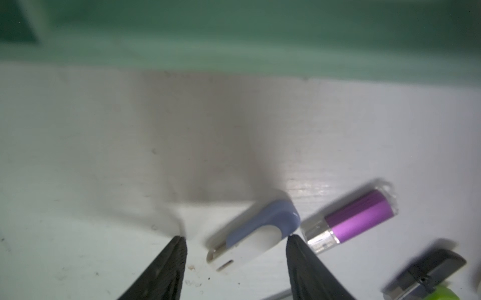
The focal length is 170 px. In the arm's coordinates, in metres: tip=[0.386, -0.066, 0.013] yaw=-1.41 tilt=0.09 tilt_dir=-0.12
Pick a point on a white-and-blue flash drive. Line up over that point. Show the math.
White-and-blue flash drive: pixel (255, 238)
Going straight down, the gripper lands at: (239, 243)
Offset right in the picture ≈ 0.009 m
Offset up in the picture ≈ 0.007 m
Picture right, in the arm's axes = (cos(yaw), sin(yaw)) = (cos(-1.41), sin(-1.41)) = (0.160, -0.987)
Picture up, in the arm's axes = (-sin(yaw), cos(yaw)) = (0.987, 0.160)
Move = offset right × picture right + offset up × picture up = 0.009 × (0.160, -0.987) + 0.007 × (0.987, 0.160) = (0.008, -0.008) m
Goal = tip + move = (0.386, -0.066) + (0.008, -0.008) = (0.394, -0.074) m
Length of the move = √(0.008² + (-0.008)²) = 0.011 m
Lined up before moving (within 0.02 m)? 0.011 < 0.02, so yes
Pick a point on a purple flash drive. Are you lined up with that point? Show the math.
Purple flash drive: pixel (361, 215)
Going straight down, the gripper lands at: (239, 243)
Offset right in the picture ≈ 0.064 m
Offset up in the picture ≈ 0.019 m
Picture right, in the arm's axes = (cos(yaw), sin(yaw)) = (cos(-1.41), sin(-1.41)) = (0.160, -0.987)
Picture up, in the arm's axes = (-sin(yaw), cos(yaw)) = (0.987, 0.160)
Move = offset right × picture right + offset up × picture up = 0.064 × (0.160, -0.987) + 0.019 × (0.987, 0.160) = (0.029, -0.060) m
Goal = tip + move = (0.386, -0.066) + (0.029, -0.060) = (0.415, -0.126) m
Length of the move = √(0.029² + (-0.060)²) = 0.067 m
Lined up (within 0.02 m)? 0.067 ≥ 0.02, so no
